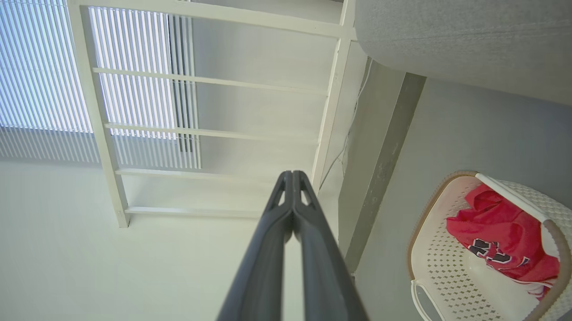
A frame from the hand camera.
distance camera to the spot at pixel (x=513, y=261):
32.2 cm
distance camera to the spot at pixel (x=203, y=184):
106.4 cm
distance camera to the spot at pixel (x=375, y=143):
80.0 cm
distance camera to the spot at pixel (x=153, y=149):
94.2 cm
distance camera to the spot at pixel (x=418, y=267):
47.7 cm
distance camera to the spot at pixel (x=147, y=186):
102.7 cm
